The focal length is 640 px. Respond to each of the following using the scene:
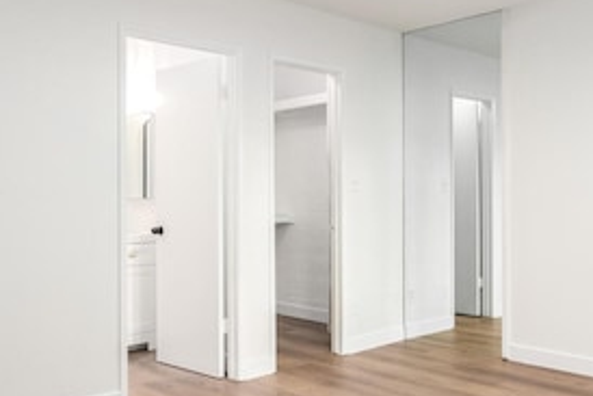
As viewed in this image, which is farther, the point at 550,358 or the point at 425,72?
the point at 425,72

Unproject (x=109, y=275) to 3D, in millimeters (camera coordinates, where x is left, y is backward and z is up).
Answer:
(992, -3603, -418)

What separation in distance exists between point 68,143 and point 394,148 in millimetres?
2620

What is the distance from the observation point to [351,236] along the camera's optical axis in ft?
15.9

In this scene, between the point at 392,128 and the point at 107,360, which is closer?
the point at 107,360

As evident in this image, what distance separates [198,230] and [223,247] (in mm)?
245

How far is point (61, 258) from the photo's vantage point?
344 centimetres

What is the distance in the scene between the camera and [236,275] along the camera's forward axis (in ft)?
13.8

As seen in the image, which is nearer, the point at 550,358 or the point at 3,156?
the point at 3,156

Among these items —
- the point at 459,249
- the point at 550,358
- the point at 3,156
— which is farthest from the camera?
the point at 459,249

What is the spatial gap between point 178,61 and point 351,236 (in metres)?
1.85

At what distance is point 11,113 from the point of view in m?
3.29

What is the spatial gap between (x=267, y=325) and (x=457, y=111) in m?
2.85

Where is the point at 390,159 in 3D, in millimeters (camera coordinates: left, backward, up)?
(-776, -5130, 317)

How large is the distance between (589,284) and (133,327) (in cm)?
335

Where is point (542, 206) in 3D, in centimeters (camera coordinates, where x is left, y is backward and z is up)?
(-169, -425, -6)

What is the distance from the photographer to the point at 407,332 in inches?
206

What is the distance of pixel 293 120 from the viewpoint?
6277 millimetres

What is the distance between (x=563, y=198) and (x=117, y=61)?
9.50 feet

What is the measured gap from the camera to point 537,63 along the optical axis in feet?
14.0

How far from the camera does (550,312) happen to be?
421 cm

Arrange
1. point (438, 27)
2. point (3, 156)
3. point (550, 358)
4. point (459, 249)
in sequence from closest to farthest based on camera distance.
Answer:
point (3, 156)
point (550, 358)
point (438, 27)
point (459, 249)

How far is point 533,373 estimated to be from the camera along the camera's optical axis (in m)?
4.12
